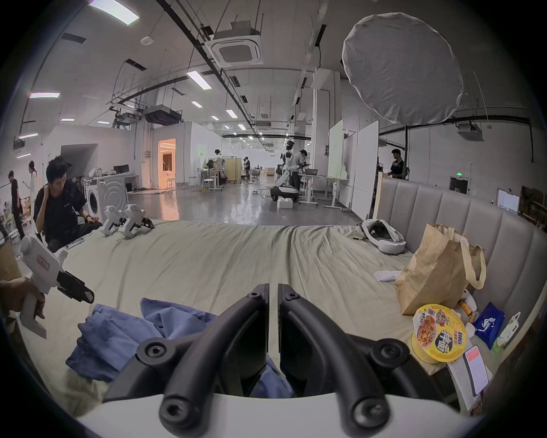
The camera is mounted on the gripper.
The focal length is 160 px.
A string stretched from point (404, 166) to point (144, 162) would measure 8.15 metres.
In this photo, of point (307, 113) and point (370, 171), the more distant one is point (307, 113).
Looking through the camera, point (241, 192) is about 5.14 metres away.
Point (378, 293) is at a depth of 0.40 metres.
The range from the camera to point (144, 162) is 5.28 metres.
